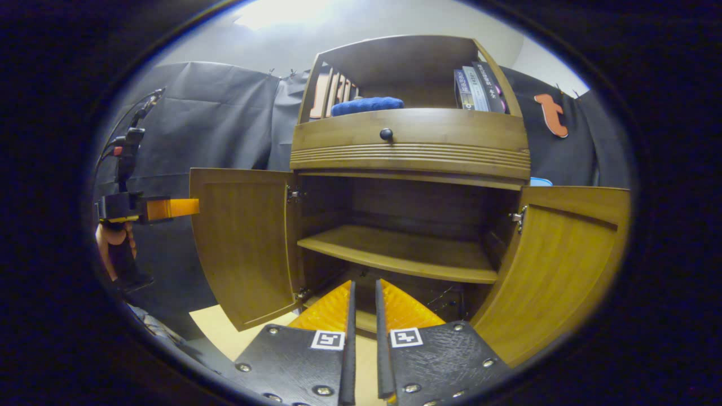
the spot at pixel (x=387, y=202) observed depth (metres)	0.66
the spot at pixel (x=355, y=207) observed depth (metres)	0.71
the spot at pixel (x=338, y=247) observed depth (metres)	0.46
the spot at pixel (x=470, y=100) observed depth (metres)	0.33
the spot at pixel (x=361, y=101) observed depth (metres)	0.34
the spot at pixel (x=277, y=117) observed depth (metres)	0.74
